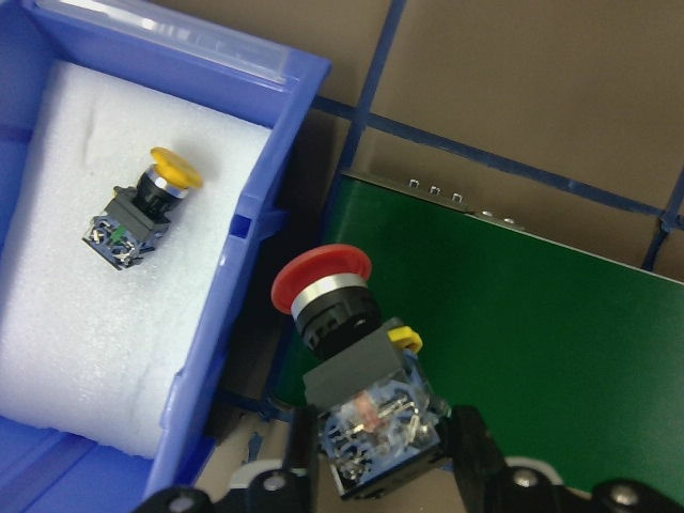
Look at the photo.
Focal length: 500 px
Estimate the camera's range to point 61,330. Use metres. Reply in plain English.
From the viewpoint of this photo, point 61,330 is 0.355 metres away.
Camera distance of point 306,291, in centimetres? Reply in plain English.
The distance between the lens and point 306,291 is 16.7 centimetres.
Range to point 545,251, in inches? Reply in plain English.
The depth of point 545,251 is 12.0 inches.
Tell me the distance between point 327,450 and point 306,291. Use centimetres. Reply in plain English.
Point 327,450 and point 306,291 sit about 5.1 centimetres from each other.
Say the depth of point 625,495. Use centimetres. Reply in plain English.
In camera coordinates, point 625,495 has a depth of 10.3 centimetres.
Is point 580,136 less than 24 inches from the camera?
yes
